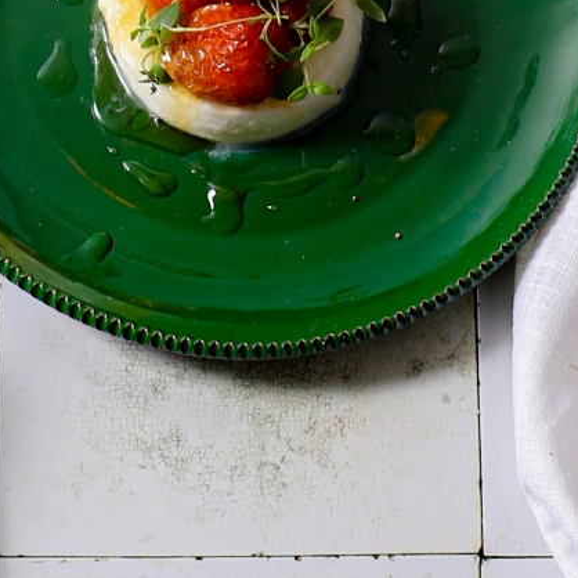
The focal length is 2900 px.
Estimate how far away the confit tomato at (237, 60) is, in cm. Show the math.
Opposite edges: (174, 32), (279, 81)
Physical size ≈ 3.3 cm
Size in pixels = √((279 − 174)² + (81 − 32)²) = 116 px
Depth = focal length × physical size ÷ size in pixels = 2900 × 3.3 ÷ 116 = 82.5 cm
